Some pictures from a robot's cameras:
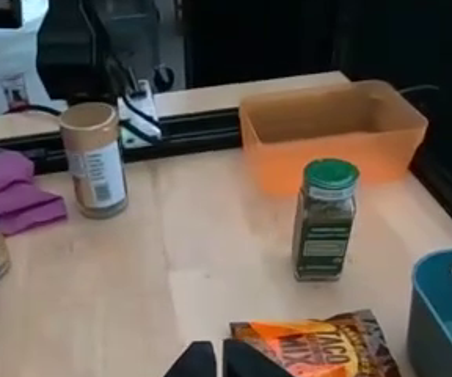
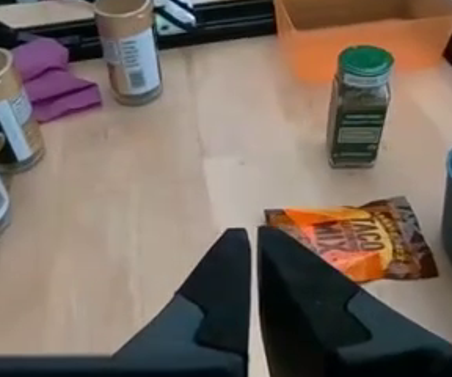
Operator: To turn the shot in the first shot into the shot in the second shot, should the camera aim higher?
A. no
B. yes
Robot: A.
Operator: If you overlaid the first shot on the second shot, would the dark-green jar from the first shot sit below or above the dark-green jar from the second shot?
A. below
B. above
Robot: A.
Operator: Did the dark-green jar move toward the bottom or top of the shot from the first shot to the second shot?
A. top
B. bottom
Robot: A.
